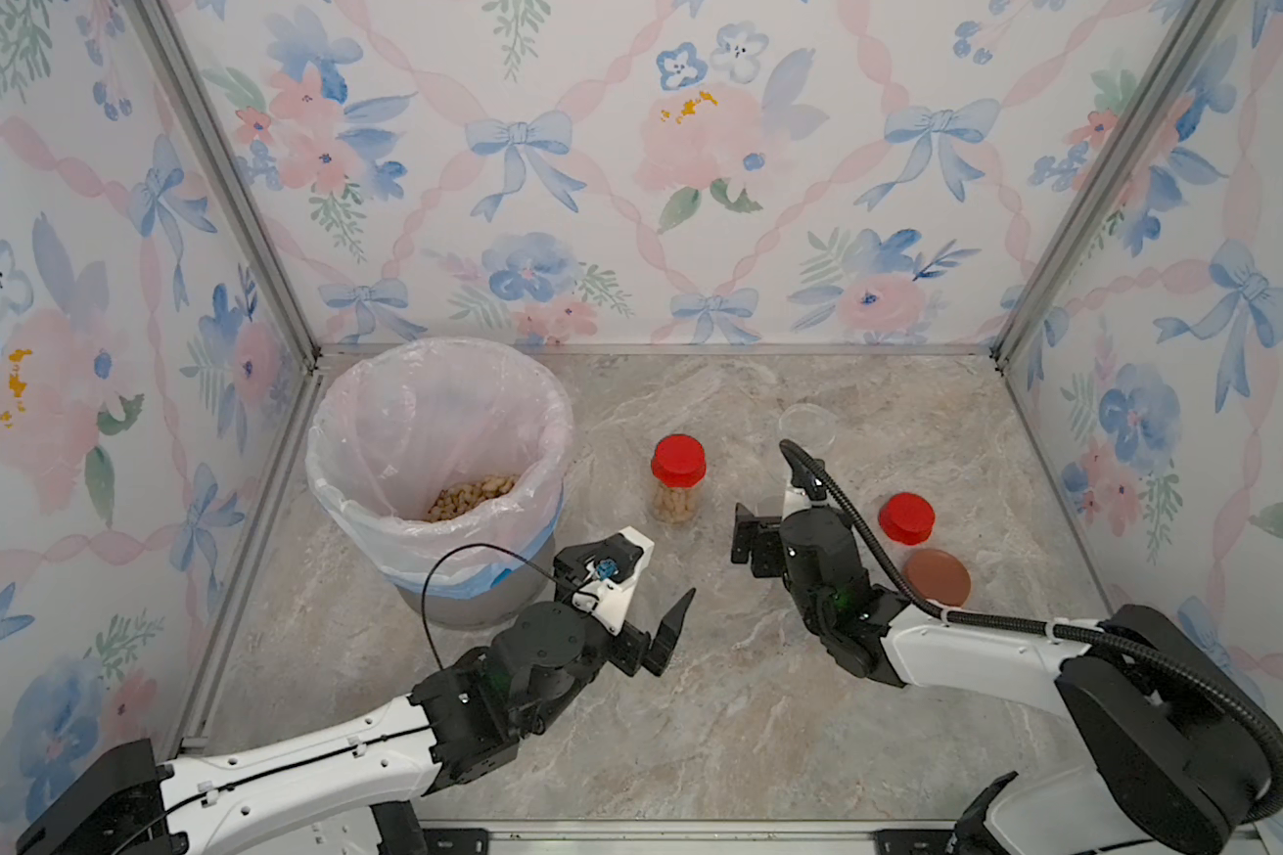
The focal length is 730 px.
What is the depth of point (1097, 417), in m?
1.046
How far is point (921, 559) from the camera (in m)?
0.986
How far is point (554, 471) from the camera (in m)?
0.740
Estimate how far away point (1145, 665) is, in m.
0.507
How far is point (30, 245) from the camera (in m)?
0.667
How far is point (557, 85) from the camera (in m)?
0.934
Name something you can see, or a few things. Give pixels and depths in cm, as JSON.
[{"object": "red jar lid", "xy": [907, 517], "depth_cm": 101.3}]
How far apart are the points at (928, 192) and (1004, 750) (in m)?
0.734
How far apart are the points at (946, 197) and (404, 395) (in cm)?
80.2
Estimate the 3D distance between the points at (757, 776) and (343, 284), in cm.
92.4
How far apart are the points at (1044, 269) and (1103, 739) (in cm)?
86.6
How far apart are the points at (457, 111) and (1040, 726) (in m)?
1.039
